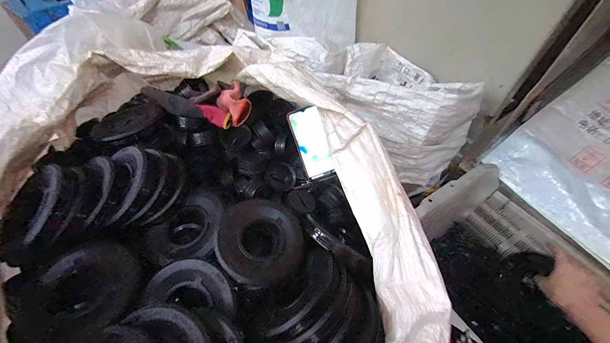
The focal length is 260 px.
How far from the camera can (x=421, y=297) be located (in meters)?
0.304

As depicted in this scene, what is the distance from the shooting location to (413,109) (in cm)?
60.9

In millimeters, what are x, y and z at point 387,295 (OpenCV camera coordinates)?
(108, 163, 342)

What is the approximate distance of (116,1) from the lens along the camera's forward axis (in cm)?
141.5

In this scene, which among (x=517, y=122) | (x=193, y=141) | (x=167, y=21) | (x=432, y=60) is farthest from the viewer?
(x=167, y=21)

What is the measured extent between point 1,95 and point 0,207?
0.537 meters

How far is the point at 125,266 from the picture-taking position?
37.3 cm

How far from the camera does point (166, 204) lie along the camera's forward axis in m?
0.426

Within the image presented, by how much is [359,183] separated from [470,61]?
866 mm

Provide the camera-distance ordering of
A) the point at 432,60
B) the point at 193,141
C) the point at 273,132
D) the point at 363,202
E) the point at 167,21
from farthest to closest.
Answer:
the point at 167,21, the point at 432,60, the point at 273,132, the point at 193,141, the point at 363,202

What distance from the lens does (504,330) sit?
0.740m

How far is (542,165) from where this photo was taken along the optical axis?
72.2 cm

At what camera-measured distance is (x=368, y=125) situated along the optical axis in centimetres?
41.2

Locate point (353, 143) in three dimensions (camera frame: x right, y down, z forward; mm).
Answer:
(83, -47, 445)

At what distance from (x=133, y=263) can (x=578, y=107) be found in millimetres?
1117

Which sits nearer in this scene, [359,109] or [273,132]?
[273,132]

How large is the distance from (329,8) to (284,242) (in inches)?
35.11

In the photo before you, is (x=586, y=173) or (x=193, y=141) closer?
(x=193, y=141)

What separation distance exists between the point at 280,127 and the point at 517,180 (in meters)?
0.681

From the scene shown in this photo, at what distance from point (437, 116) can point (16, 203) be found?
76.4 centimetres

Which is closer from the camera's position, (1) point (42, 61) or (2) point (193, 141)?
(2) point (193, 141)

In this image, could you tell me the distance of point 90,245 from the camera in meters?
0.372

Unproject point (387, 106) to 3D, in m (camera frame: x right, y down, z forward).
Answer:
(0.202, -0.160, 0.640)
